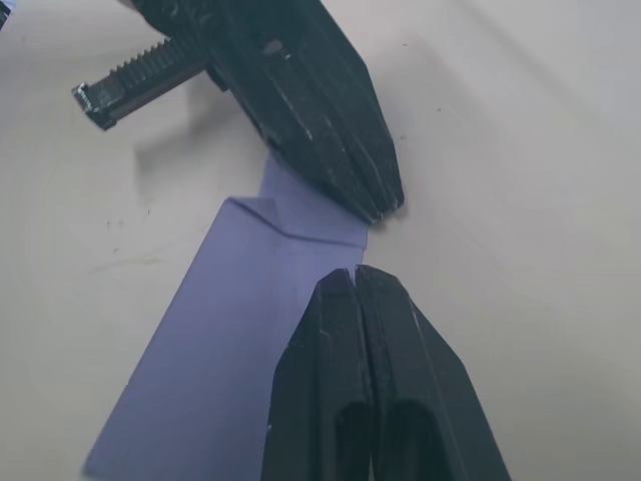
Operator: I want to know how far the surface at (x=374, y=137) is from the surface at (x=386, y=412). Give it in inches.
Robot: Roughly 2.8 inches.
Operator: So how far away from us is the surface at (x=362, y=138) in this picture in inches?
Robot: Roughly 4.1 inches.
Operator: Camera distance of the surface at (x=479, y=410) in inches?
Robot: Roughly 2.4 inches.
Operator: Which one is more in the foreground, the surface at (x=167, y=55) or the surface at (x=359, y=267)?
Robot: The surface at (x=359, y=267).
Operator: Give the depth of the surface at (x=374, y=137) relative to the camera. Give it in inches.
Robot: Roughly 4.1 inches.
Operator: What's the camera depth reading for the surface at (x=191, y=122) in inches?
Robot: Roughly 6.0 inches.
